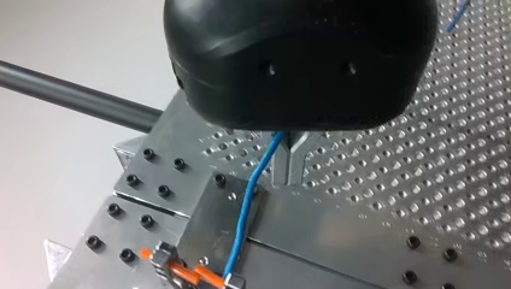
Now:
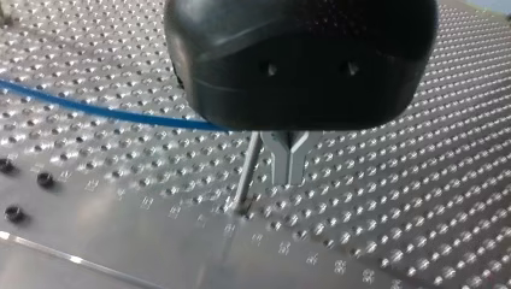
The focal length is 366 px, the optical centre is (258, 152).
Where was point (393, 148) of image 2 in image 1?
out of view
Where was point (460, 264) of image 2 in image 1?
out of view
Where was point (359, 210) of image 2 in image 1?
out of view
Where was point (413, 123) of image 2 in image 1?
out of view
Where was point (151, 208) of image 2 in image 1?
out of view
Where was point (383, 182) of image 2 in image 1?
out of view
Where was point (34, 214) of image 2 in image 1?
[458, 288]
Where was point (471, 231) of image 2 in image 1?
out of view
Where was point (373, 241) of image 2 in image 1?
out of view
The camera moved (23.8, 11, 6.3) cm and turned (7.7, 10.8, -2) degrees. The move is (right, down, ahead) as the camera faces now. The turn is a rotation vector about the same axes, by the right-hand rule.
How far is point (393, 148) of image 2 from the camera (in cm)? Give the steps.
Same point in image 1: out of view, so can't triangulate
Estimated depth: about 35.7 cm
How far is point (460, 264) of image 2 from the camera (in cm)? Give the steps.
Same point in image 1: out of view, so can't triangulate
Estimated depth: about 27.6 cm
